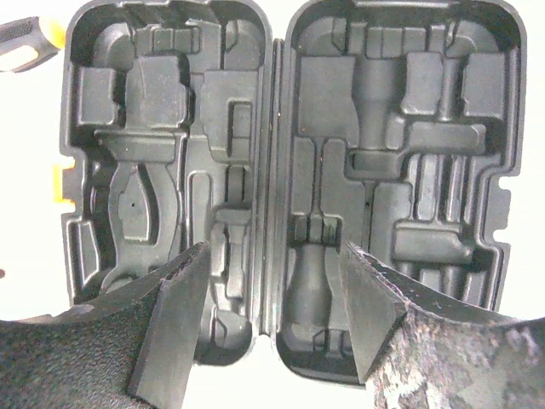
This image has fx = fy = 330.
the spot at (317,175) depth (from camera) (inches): 8.9
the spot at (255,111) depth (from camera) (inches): 8.7
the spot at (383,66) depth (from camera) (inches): 9.0
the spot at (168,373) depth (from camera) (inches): 3.7
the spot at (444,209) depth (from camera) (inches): 8.6
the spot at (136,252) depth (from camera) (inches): 10.0
